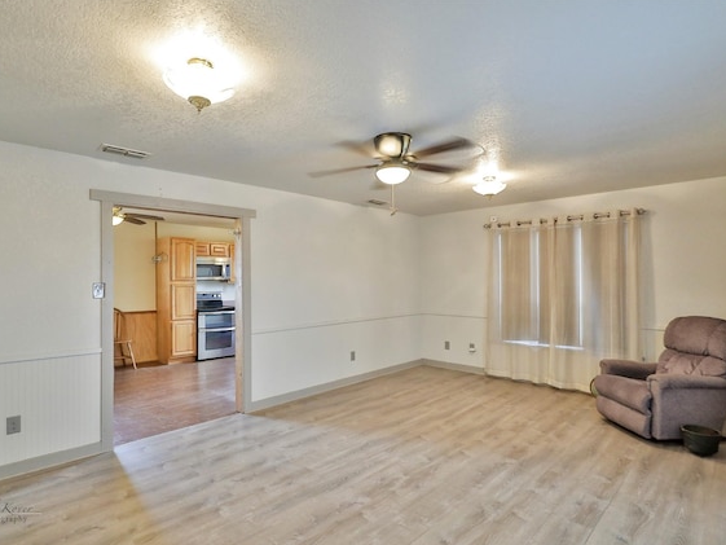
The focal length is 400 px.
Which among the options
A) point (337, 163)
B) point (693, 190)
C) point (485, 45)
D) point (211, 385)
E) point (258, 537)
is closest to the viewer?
point (485, 45)

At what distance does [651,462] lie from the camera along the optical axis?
10.5 ft

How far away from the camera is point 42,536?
85.7 inches

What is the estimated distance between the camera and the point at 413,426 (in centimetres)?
392

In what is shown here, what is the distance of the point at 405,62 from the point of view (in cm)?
191

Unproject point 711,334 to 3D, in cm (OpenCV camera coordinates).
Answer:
(321, 57, 380)

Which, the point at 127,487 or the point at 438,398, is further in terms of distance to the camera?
the point at 438,398

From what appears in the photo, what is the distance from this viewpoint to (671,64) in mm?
1974

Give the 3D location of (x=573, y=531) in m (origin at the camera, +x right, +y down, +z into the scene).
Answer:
(1.21, 1.48, 2.33)

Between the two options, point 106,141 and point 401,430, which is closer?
point 106,141

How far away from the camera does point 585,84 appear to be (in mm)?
2175

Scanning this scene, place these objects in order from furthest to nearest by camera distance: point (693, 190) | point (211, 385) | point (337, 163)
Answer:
point (211, 385) > point (693, 190) > point (337, 163)

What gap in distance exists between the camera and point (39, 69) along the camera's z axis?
1885mm

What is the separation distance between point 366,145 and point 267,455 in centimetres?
263

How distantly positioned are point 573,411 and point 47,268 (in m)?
5.22

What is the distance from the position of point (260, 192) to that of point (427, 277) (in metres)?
3.33

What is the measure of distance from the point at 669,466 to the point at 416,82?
340 centimetres

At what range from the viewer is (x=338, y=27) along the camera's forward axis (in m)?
1.65

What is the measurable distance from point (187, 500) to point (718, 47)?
378cm

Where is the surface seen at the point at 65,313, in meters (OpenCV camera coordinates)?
(-2.42, 0.34, 3.14)

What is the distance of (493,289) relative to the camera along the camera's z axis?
5.84 meters

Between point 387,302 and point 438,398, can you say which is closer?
point 438,398

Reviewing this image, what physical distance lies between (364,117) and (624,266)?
3.91 metres
